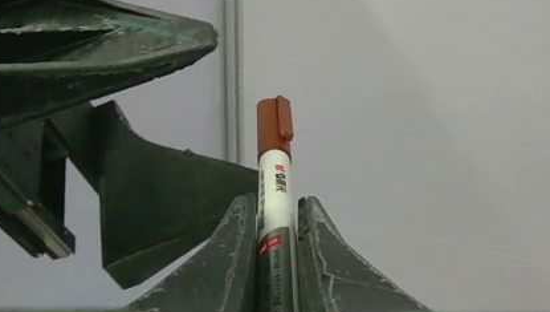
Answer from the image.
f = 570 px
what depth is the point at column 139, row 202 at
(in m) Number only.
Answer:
0.248
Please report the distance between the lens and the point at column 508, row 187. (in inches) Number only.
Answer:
29.0
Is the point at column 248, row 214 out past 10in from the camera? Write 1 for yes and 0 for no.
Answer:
0
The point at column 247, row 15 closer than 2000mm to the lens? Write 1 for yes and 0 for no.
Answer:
1
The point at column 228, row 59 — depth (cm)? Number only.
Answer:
99.6
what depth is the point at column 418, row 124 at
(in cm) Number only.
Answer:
80.6
